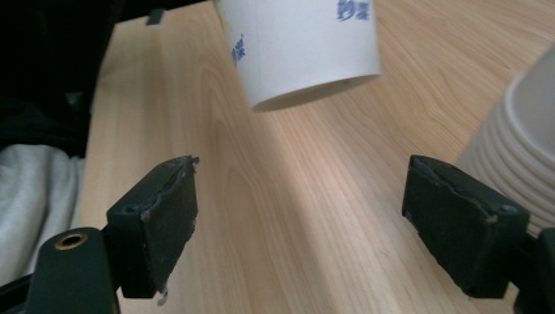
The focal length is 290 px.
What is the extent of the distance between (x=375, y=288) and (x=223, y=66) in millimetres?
266

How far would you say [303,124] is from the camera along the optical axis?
0.256m

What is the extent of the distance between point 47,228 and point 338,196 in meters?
0.223

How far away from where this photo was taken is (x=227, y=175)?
231 millimetres

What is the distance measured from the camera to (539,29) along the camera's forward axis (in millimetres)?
307

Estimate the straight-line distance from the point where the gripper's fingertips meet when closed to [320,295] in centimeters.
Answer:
9.9

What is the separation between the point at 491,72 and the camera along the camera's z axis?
274 millimetres

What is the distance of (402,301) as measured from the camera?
165mm

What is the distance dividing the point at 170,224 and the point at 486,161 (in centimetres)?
13.4

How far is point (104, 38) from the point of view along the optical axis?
311 mm

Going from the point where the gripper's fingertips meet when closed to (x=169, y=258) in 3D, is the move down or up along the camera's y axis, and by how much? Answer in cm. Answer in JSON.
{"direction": "down", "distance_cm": 2.1}

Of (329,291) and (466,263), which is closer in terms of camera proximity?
(466,263)

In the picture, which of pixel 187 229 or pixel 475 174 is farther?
pixel 475 174

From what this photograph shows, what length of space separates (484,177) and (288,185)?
126 millimetres

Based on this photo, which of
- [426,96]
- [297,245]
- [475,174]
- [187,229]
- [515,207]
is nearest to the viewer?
[515,207]

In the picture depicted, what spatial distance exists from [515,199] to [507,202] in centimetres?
6.8

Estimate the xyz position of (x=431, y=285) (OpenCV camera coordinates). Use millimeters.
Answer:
(92, 77, 168)

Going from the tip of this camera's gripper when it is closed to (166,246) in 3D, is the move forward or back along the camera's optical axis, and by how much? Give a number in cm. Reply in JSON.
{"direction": "back", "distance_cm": 3.8}

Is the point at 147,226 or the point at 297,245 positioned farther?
the point at 297,245

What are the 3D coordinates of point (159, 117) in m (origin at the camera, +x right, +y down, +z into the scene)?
(-0.117, -0.039, 0.281)

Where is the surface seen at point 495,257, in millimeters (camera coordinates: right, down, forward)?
(50, 23, 64)

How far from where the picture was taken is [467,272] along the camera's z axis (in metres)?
0.068

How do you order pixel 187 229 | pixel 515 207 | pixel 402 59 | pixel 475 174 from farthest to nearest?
pixel 402 59 → pixel 475 174 → pixel 187 229 → pixel 515 207

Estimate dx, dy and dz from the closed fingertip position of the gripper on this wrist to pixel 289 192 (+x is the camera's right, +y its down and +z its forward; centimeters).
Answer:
(0.1, 2.1, 10.3)

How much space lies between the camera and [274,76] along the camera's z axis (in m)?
0.100

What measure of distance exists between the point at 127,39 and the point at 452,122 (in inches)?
15.67

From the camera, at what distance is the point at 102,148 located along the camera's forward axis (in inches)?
10.39
